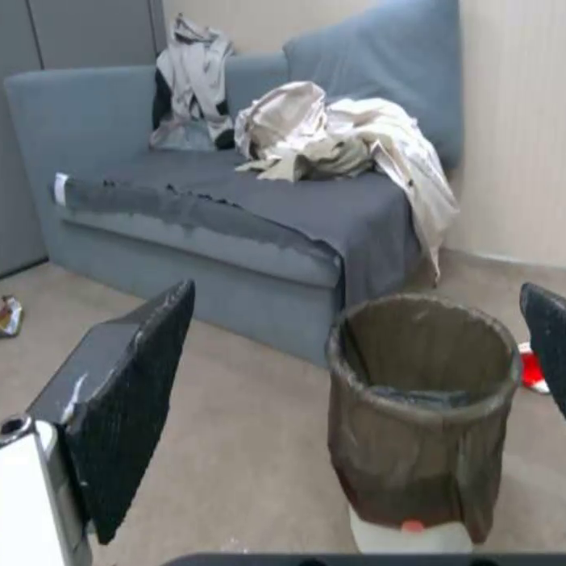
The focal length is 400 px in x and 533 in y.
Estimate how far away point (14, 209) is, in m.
1.56
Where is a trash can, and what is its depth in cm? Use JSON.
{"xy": [419, 410], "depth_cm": 43.0}
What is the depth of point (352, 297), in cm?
85.6
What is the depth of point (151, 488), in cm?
70.4
